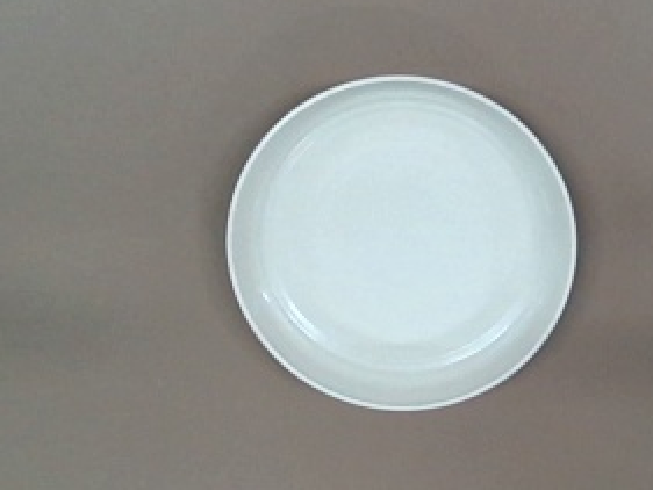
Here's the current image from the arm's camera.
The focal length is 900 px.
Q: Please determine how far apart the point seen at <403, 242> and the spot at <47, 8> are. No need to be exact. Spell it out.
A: two hundred thirty-six millimetres
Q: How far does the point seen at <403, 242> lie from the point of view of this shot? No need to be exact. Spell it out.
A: five hundred twenty-eight millimetres
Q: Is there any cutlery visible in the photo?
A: No, there is no cutlery visible in the photo.
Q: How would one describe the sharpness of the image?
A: The image is somewhat soft and lacks fine detail.
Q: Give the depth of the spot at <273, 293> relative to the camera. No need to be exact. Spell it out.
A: five hundred thirty-nine millimetres
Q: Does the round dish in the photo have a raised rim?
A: Yes, the round dish has a raised rim.
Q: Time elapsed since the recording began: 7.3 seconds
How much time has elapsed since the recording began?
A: The elapsed time since the recording began is 7.3 seconds.
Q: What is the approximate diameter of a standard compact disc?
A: A standard compact disc is approximately 12 centimetres in diameter.
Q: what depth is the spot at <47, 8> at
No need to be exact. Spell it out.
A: five hundred twenty millimetres
